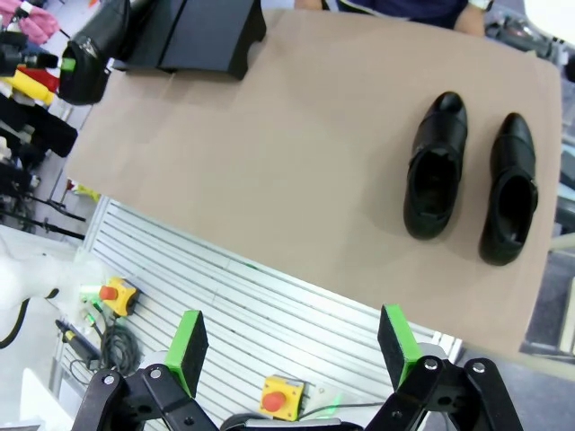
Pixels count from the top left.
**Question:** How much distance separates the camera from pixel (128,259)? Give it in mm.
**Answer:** 839 mm or so.

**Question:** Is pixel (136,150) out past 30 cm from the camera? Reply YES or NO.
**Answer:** YES

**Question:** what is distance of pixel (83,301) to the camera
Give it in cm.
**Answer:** Roughly 75.5 cm.

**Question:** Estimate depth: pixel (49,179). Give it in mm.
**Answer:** Looks like 2281 mm.

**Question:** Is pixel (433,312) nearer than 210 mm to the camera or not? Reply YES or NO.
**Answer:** NO

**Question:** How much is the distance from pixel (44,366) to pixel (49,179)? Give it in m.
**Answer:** 1.578 m or so.

